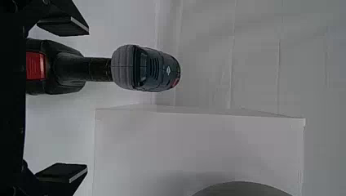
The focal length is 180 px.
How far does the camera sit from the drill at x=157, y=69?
17.6 cm.
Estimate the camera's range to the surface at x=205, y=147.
33.8 cm.
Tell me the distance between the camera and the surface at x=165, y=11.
91.2 cm.
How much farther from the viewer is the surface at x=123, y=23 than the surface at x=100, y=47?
11.2 cm.
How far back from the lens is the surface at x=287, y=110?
86.5 cm.
